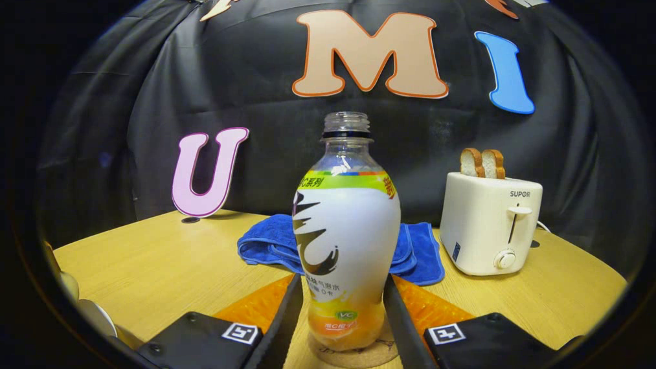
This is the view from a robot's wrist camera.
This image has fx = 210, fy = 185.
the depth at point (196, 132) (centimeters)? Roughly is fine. 54 cm
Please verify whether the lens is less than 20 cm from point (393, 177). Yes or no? no
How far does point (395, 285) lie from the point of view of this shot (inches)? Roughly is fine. 5 in
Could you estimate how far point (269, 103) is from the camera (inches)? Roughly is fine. 19 in
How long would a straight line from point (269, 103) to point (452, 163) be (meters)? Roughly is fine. 0.49 m
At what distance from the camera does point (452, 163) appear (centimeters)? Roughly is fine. 41 cm
